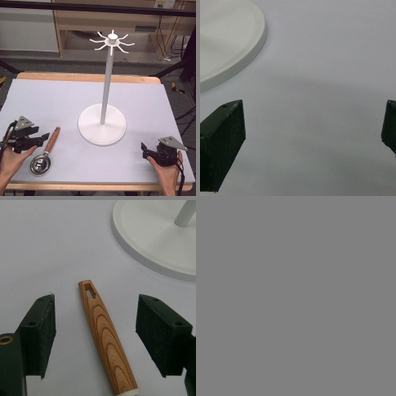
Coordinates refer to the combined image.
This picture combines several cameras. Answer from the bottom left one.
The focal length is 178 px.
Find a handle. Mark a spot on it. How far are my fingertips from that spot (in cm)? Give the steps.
Where the fingertips would meet: pixel (92, 309), depth ≈ 11.4 cm
Handle: pixel (106, 338), depth ≈ 15.7 cm
Forward = object depth - fingertip depth = 15.7 - 11.4 = 4.3 cm
Right of the fingertips ≈ 1.6 cm
Down from the fingertips ≈ 2.8 cm
Total distance = √(forward² + right² + down²) = √(4.3² + 1.6² + 2.8²) = 5.4 cm
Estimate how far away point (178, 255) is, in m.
0.236
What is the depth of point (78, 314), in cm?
18.9
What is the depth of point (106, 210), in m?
0.294
